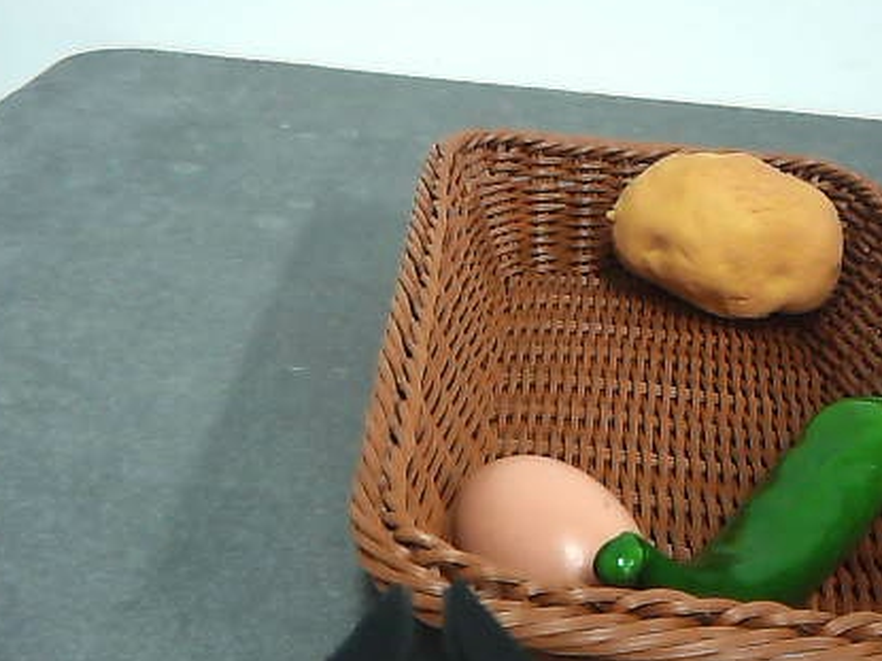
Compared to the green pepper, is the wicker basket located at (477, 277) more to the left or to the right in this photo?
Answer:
Left
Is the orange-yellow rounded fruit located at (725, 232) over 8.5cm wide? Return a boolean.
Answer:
False
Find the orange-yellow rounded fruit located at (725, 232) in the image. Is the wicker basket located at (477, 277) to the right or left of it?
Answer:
Left
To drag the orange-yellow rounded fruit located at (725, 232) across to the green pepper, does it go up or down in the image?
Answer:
Down
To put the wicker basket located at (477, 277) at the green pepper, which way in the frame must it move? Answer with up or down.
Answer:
Down
